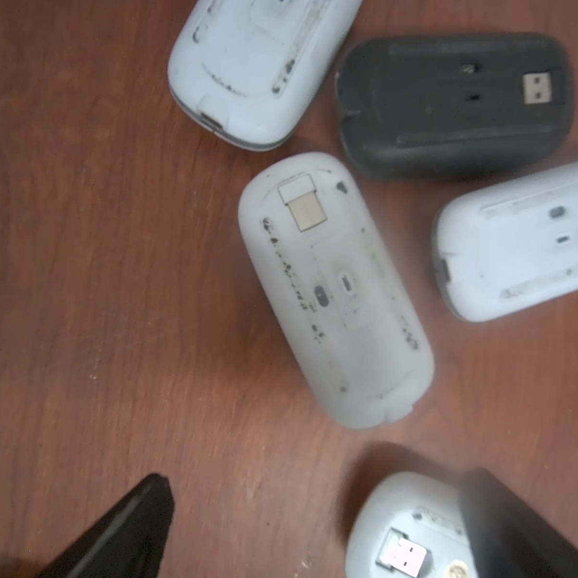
If the screen darkens row by row starting at the bottom, which of the upside-down black mouse at (x=454, y=105) or the upside-down white mouse at (x=400, y=531) goes dark first? The upside-down white mouse.
If the upside-down black mouse at (x=454, y=105) were pushed directly away from the centre of the photo, which way would it move in the image, right or left? Right.
